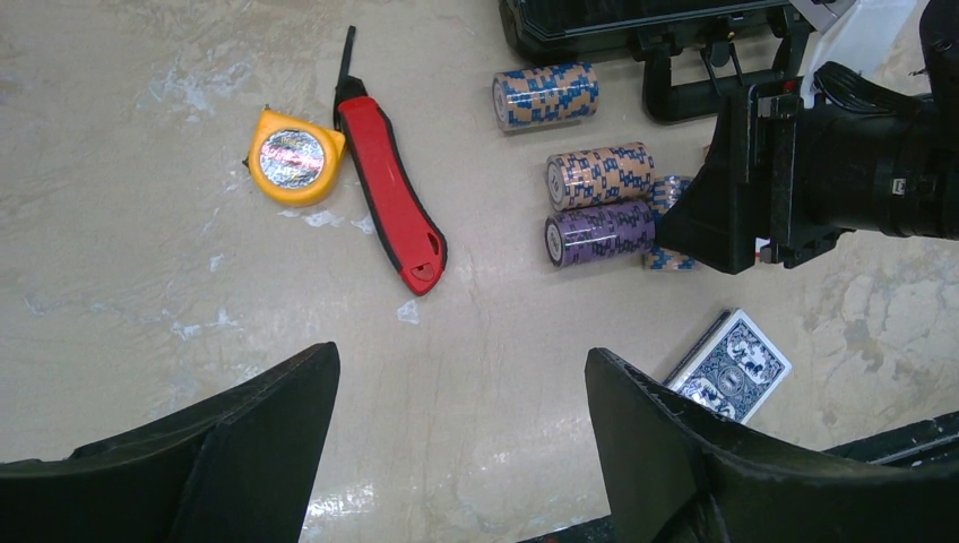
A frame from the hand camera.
How wide is the yellow tape measure from the gripper's point of view (mm)? -> 57mm
I'd like to know which is nearer the camera: the yellow tape measure or the blue card deck. -> the yellow tape measure
How far are the blue card deck at <734, 368> and the red utility knife at <411, 236> from each other (mm)? -> 260mm
